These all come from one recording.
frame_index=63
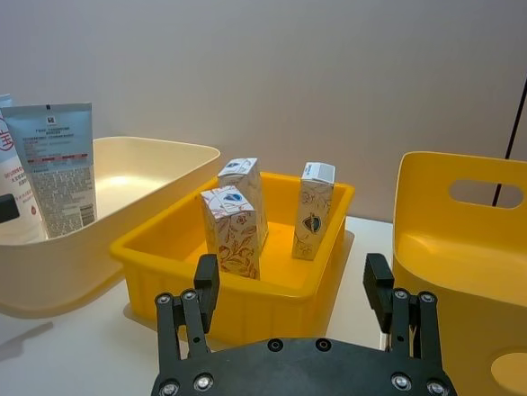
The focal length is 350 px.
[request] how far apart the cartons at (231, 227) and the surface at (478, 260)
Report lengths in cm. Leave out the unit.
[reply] 32
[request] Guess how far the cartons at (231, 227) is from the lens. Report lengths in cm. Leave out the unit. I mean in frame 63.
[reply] 30
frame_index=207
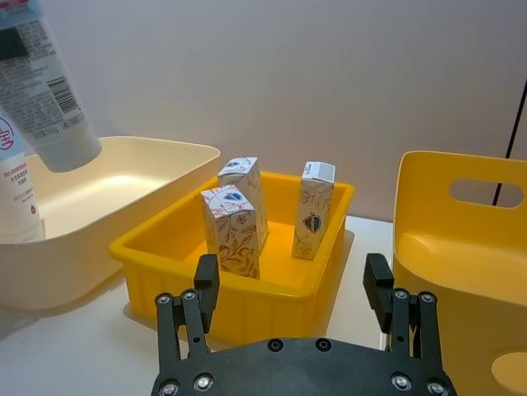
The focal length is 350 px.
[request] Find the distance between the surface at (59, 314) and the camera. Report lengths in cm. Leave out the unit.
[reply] 33
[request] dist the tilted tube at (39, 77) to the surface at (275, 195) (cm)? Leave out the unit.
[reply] 30
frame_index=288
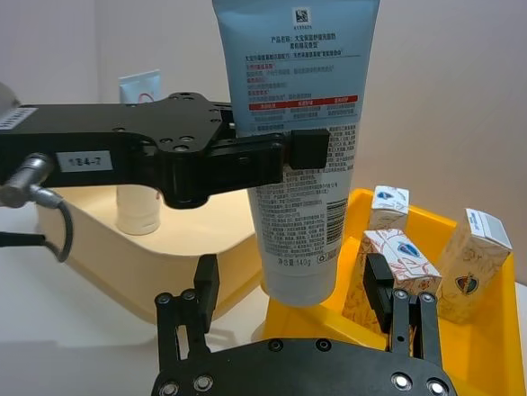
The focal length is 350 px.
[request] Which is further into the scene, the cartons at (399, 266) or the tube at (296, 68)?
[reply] cartons
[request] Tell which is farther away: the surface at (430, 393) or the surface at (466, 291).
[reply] surface at (466, 291)
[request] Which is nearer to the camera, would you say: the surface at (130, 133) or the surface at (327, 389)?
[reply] surface at (327, 389)
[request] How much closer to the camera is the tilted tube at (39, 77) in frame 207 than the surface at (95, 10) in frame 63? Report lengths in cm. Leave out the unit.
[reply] 31
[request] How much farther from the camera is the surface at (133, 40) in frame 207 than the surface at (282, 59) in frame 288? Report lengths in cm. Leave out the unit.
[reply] 41
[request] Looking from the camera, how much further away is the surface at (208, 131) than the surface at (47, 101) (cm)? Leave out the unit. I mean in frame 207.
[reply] 31
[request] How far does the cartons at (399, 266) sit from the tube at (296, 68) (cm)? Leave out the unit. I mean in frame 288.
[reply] 16
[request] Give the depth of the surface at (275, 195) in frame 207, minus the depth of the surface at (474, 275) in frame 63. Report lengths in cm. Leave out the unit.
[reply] 9
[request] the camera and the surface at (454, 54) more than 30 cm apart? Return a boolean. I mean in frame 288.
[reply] true
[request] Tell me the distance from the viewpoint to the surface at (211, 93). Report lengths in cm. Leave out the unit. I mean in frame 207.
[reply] 55
